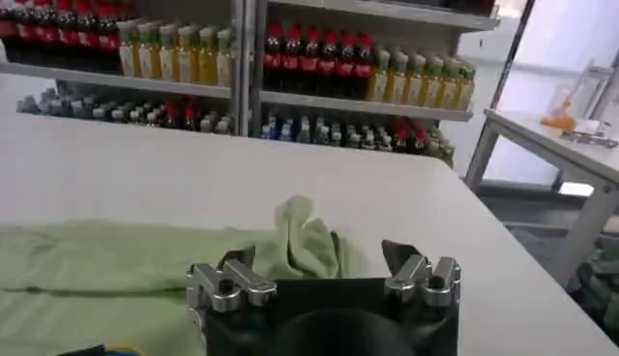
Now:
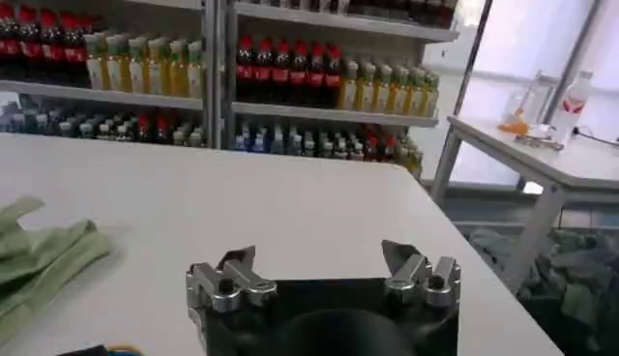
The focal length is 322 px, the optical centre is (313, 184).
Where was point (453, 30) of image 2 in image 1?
[493, 17]
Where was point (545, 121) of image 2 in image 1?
[591, 117]
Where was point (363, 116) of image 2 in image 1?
[393, 108]
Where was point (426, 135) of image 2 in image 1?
[459, 130]
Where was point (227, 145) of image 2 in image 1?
[253, 135]
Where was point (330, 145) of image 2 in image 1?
[358, 137]
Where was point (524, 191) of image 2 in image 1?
[561, 191]
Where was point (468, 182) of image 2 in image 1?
[502, 180]
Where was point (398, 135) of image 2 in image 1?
[429, 129]
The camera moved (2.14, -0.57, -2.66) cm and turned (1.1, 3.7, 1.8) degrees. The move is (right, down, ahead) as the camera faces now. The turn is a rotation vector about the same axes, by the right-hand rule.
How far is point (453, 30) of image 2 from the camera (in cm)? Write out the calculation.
Match in image 1: (493, 17)
Lens distortion: small
Corrected for the turn = (493, 17) rotated by (-1.1, -3.7, -1.8) degrees = (460, 25)
Disparity in x = 460 - 453 = 7 px, too small to triangulate
Depth by eye ≈ 128.2 cm
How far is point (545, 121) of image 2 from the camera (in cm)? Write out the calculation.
Match in image 1: (591, 117)
Lens distortion: small
Corrected for the turn = (591, 117) rotated by (-1.1, -3.7, -1.8) degrees = (554, 119)
Disparity in x = 554 - 545 = 9 px, too small to triangulate
Depth by eye ≈ 208.0 cm
